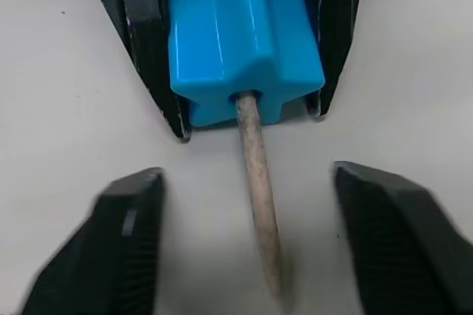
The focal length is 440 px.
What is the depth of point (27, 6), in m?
0.123
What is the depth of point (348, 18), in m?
0.093
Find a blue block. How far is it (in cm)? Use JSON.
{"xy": [242, 36], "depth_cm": 8.6}
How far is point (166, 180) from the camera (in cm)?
10.4
